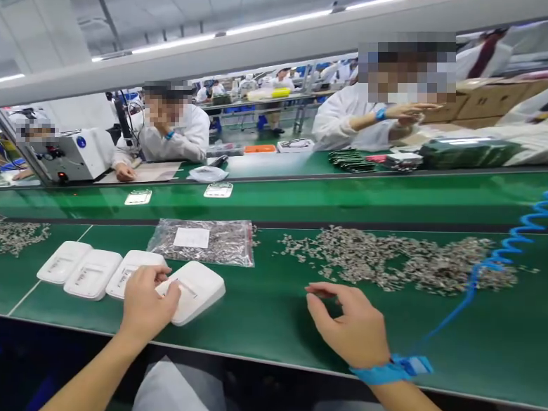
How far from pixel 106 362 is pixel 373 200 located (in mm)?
1720

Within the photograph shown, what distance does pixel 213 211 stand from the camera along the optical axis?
4.321ft

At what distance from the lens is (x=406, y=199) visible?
178.8 cm

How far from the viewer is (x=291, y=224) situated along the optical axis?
1654 millimetres

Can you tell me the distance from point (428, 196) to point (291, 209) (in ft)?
2.570

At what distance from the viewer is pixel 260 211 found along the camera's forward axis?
1.471 meters

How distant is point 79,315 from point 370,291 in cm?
54.0

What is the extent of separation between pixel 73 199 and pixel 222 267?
100.1 cm

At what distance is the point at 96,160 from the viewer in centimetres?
83.8

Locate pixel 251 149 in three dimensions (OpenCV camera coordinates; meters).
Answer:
(-0.282, -0.986, 3.142)

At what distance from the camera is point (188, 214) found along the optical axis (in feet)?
4.276

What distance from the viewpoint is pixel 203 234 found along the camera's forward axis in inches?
20.51

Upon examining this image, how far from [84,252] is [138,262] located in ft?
0.482

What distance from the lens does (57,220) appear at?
3.420ft

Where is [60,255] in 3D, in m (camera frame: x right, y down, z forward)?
(-0.476, 0.159, 0.373)

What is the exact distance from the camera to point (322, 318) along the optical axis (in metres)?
0.353

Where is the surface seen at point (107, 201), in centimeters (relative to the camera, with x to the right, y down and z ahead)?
(-80.1, -3.1, 91.9)
